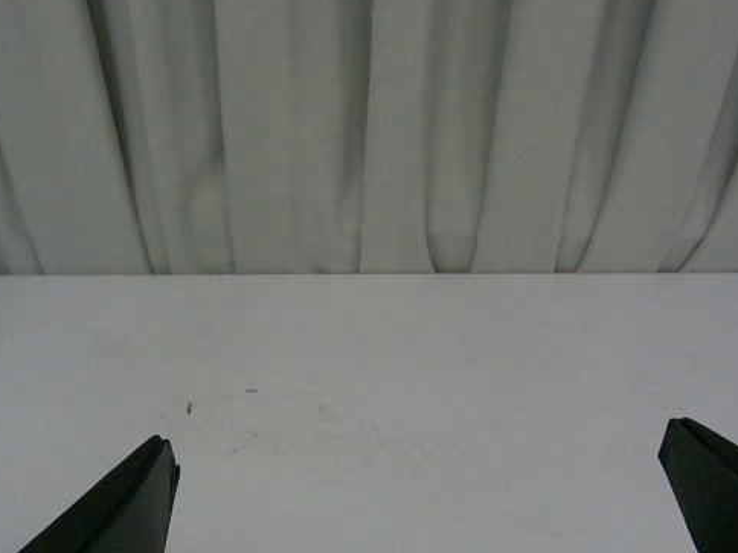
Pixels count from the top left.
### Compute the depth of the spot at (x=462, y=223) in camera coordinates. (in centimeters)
64.6 cm

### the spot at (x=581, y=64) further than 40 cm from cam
Yep

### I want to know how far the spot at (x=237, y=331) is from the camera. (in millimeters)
602 mm

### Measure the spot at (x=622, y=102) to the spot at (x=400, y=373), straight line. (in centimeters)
34.0 cm

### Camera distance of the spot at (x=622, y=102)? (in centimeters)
60.2 cm

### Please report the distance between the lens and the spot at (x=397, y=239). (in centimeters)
61.4 cm

